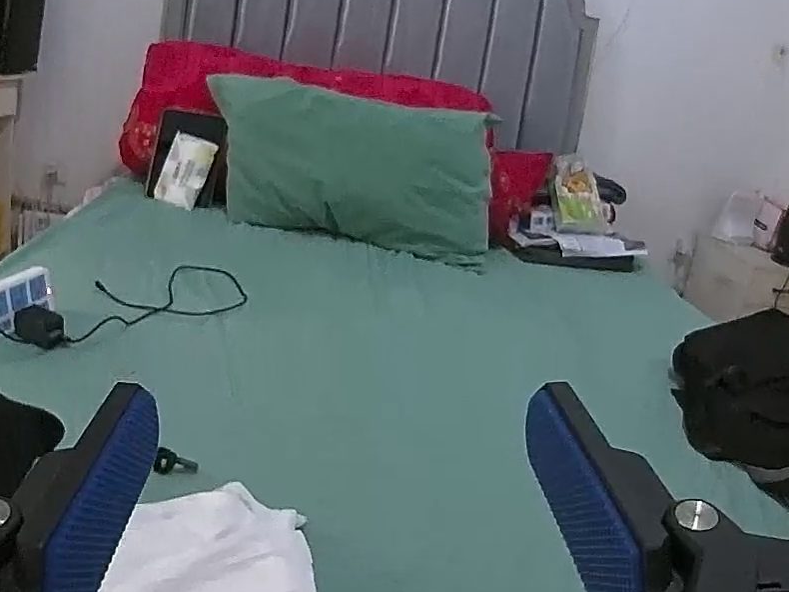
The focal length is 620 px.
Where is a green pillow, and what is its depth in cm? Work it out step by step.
Location: (396, 178)
Opposite edges: (227, 146), (488, 192)
Size in pixels = sqrt((488 - 227)**2 + (192 - 146)**2) = 265 px
Real size ~ 62.0 cm
Distance from the camera = focal length * real size / size in pixels = 620 * 62.0 / 265 = 145.1 cm
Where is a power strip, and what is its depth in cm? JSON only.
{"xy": [19, 290], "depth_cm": 77.4}
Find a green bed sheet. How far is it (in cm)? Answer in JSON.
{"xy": [369, 390], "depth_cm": 80.6}
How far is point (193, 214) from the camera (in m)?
1.436
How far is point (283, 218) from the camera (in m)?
1.433
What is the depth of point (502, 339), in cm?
102.1
